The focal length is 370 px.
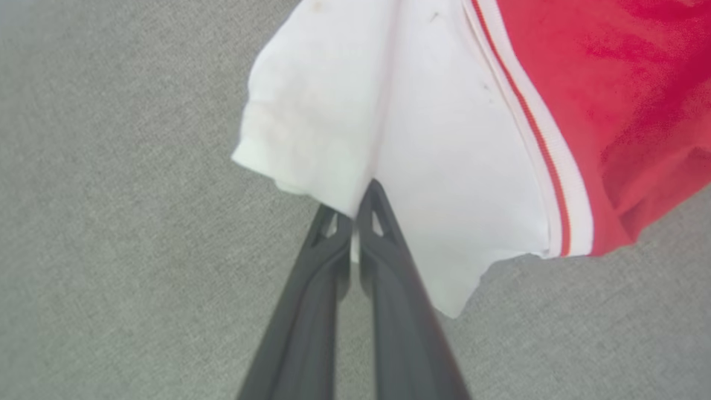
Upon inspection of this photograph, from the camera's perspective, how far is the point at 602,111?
16.6 centimetres

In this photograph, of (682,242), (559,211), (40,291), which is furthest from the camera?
(40,291)

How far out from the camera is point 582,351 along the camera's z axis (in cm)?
18.6

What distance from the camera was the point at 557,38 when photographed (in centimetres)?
17.3

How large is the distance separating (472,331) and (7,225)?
26.9 centimetres

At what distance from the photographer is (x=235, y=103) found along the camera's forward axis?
0.653 ft

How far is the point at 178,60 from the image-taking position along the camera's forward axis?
8.08 inches

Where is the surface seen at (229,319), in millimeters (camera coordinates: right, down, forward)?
(-65, 61, 197)

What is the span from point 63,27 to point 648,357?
0.390m

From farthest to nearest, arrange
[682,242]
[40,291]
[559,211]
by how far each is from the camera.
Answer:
[40,291] → [682,242] → [559,211]

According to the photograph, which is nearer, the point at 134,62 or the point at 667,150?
the point at 667,150

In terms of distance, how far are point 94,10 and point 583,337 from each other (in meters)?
0.341

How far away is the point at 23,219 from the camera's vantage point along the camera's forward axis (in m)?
0.212

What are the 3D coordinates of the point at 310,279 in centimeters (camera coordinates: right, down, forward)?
(-0.9, 1.6, 7.4)

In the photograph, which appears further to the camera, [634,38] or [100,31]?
[100,31]

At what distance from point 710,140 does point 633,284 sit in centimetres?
7.9

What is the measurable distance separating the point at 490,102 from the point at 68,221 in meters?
0.235

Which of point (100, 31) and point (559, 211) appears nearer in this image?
point (559, 211)

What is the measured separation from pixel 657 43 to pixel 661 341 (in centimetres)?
15.5

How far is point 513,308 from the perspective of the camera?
0.611ft

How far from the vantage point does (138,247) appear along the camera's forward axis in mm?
202

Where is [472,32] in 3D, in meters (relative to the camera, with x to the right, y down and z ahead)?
(0.055, -0.078, 0.161)

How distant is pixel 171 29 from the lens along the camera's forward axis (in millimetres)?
208
